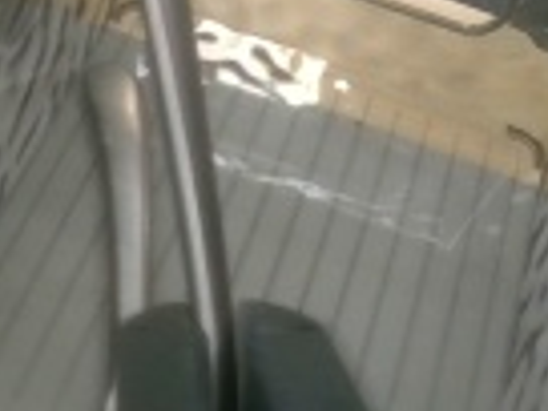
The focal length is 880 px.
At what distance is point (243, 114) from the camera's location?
0.29 m

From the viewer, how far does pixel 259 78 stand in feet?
0.97

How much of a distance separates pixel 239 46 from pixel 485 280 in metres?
0.11

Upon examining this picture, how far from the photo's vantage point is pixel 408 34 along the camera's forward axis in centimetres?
28.9

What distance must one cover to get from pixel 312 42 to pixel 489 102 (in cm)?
6.0

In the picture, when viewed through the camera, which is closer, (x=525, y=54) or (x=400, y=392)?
(x=400, y=392)

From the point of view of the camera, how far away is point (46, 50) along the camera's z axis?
23.8cm

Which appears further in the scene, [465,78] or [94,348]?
[465,78]

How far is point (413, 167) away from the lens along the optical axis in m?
0.29

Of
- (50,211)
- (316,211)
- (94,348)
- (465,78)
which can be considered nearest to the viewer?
(94,348)

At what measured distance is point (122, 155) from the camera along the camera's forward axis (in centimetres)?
26.3

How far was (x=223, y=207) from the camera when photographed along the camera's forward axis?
0.864 feet

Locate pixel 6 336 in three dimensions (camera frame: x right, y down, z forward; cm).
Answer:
(-7.1, 3.4, 22.3)

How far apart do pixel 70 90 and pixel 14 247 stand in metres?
0.06

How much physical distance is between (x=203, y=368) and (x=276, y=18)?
221 millimetres

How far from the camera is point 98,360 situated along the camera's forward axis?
226 mm

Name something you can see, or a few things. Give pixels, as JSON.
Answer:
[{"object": "thin metal utensil handle", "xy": [163, 54]}]

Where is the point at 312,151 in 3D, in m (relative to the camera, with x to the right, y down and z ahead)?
(0.011, -0.016, 0.283)
